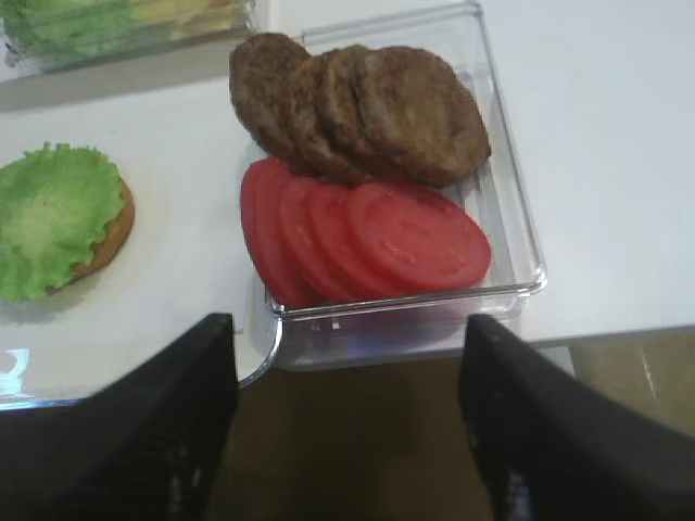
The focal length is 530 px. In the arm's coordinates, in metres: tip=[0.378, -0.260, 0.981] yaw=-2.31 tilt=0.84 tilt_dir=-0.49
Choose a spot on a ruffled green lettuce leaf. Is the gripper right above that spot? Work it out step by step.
Ruffled green lettuce leaf: at (49, 217)
Spot straight below the gripper: (432, 424)
Gap right in the image ≈ -0.234 m
Gap up in the image ≈ 0.129 m
Image right, in the arm's axes = (cos(yaw), sin(yaw)) = (cos(-2.31), sin(-2.31)) = (-0.674, -0.739)
Image up, in the arm's axes = (-sin(yaw), cos(yaw)) = (0.739, -0.674)
Move = gap right × image right + gap up × image up = -0.234 × (-0.674, -0.739) + 0.129 × (0.739, -0.674) = (0.253, 0.086) m
Goal = tip + move = (0.378, -0.260) + (0.253, 0.086) = (0.631, -0.174) m
Length of the move = √(0.253² + 0.086²) = 0.267 m
Lined up (within 0.02 m)? 0.267 ≥ 0.02, so no
